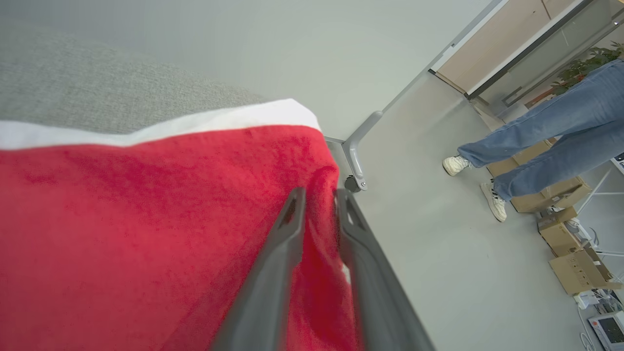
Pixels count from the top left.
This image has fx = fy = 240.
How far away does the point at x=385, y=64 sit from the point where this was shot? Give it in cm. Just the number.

63.6

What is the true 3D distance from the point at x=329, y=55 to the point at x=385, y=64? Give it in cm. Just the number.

16.9

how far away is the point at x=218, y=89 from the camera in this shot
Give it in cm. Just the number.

25.7

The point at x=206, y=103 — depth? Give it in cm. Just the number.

22.8

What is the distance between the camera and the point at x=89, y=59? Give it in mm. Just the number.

184

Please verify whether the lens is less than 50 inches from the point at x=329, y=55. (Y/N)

Y

